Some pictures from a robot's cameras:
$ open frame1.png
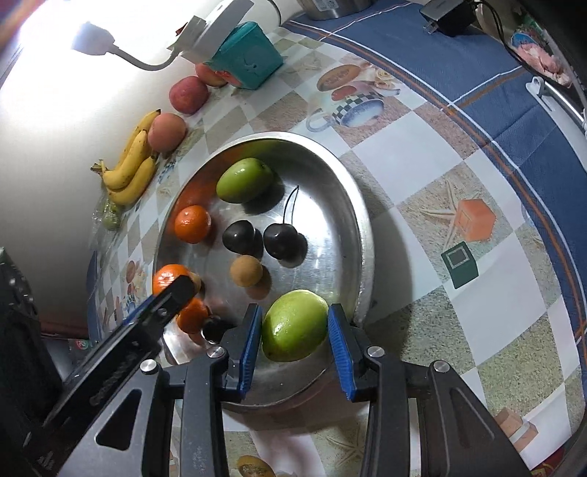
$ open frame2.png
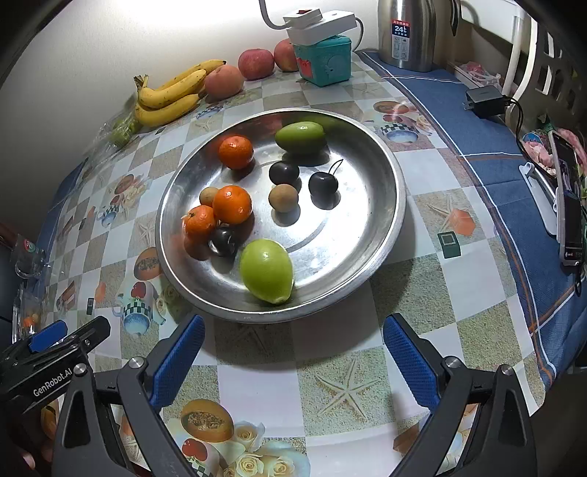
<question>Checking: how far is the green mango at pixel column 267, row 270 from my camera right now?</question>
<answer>It's 5.8 inches away.</answer>
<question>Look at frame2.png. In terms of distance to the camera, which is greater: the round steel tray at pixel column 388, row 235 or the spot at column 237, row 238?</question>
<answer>The spot at column 237, row 238 is the more distant one.</answer>
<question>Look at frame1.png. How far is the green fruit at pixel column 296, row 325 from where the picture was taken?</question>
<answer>Looks like 4.2 inches.</answer>
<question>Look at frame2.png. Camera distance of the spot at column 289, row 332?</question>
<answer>Looks like 6.6 inches.</answer>
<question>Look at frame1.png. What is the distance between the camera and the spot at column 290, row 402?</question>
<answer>Approximately 4.7 inches.</answer>
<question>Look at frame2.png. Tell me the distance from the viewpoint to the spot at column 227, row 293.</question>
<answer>About 7.3 inches.</answer>
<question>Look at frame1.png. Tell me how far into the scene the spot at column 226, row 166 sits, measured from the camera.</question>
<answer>8.2 inches from the camera.</answer>
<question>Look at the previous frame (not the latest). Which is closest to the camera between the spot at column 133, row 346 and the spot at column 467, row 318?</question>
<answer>Going with the spot at column 133, row 346.</answer>
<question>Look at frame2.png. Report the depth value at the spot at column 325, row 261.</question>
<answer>That's 7.3 inches.</answer>
